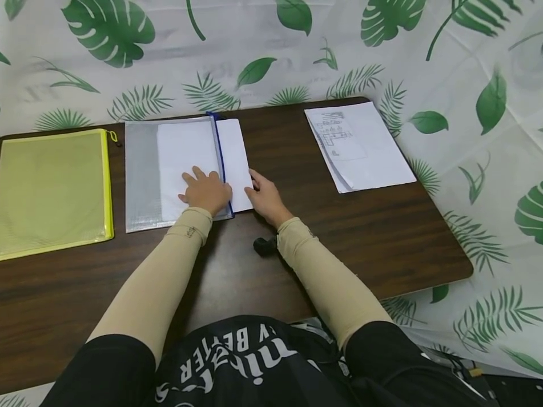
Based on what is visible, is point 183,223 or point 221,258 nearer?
point 183,223

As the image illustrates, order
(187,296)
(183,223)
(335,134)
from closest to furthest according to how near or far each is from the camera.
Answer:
(183,223) → (187,296) → (335,134)

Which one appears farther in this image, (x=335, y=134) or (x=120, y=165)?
(x=335, y=134)

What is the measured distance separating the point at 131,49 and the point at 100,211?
374 millimetres

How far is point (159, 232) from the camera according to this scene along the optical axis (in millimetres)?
568

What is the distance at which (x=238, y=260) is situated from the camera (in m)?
0.573

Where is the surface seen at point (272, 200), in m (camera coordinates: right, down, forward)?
(0.001, -0.007, 0.559)

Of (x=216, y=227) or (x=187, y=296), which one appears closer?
(x=187, y=296)

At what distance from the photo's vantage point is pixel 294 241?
1.668 feet

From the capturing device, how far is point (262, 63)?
0.650 metres

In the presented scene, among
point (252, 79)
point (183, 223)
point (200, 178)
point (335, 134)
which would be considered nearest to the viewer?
point (183, 223)

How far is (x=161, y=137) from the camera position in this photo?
676mm

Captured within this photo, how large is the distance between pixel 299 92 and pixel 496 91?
17.01 inches

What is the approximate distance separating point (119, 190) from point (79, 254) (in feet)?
0.557

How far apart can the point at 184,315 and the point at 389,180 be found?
1.934 ft

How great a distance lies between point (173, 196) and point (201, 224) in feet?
0.597

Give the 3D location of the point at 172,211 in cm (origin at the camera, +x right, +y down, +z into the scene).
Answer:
(-21.8, 2.0, 58.8)

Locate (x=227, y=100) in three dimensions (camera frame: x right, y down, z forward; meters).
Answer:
(-0.119, -0.309, 0.727)

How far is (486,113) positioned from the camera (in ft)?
1.766

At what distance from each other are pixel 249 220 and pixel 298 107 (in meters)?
0.421

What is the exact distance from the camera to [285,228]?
1.721 feet

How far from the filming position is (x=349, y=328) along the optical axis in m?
0.406

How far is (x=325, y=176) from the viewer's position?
2.313 ft
